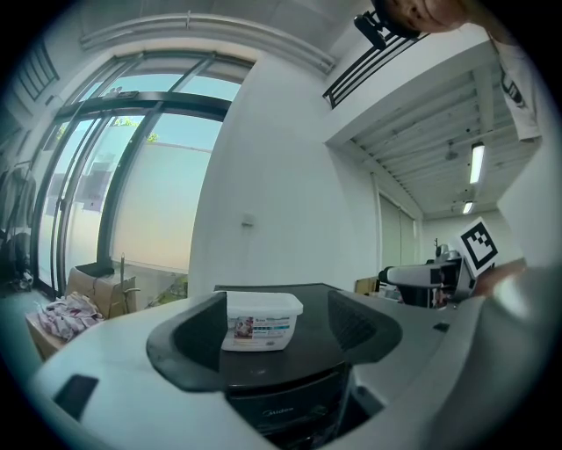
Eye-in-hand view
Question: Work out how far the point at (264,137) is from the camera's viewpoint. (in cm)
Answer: 115.4 centimeters.

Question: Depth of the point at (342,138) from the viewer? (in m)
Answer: 1.406 meters.

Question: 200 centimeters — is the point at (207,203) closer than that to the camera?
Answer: Yes.

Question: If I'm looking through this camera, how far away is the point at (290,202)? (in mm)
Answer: 1183 millimeters.

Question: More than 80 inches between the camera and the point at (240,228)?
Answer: No.

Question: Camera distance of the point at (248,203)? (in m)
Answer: 1.018 meters.

